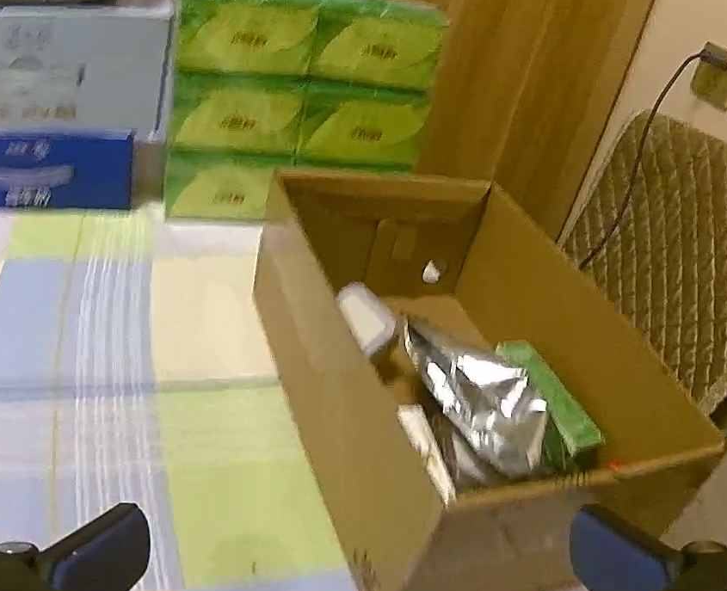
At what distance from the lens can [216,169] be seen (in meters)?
0.624

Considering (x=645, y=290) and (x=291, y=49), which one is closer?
(x=291, y=49)

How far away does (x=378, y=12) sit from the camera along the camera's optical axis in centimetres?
57.7

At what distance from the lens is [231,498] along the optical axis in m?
0.389

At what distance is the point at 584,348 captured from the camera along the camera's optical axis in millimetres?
468

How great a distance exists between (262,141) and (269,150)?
0.012 metres

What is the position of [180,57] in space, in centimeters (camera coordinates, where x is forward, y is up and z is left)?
(55.0, 22.3, 16.7)

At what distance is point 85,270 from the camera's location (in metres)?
0.545

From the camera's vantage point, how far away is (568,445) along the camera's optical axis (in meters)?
0.414

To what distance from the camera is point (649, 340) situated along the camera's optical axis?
865mm

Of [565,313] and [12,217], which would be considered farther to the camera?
[12,217]

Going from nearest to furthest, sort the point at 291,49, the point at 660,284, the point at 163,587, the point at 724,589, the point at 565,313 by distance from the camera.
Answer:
1. the point at 724,589
2. the point at 163,587
3. the point at 565,313
4. the point at 291,49
5. the point at 660,284

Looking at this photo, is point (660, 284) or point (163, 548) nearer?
point (163, 548)

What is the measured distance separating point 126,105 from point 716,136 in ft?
2.602

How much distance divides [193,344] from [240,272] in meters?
0.116

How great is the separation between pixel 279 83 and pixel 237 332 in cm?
24.4

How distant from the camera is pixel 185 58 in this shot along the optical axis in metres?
0.552

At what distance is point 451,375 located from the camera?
44.0cm

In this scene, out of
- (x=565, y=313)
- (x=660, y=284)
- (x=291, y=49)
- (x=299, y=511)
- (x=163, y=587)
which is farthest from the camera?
(x=660, y=284)

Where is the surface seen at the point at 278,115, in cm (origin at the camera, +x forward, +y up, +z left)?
(60.9, 17.7, 8.3)

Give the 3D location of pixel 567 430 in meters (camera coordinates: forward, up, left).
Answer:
(0.426, -0.092, -0.143)

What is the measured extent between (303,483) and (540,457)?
156 mm

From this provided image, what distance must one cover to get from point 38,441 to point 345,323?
0.741 feet
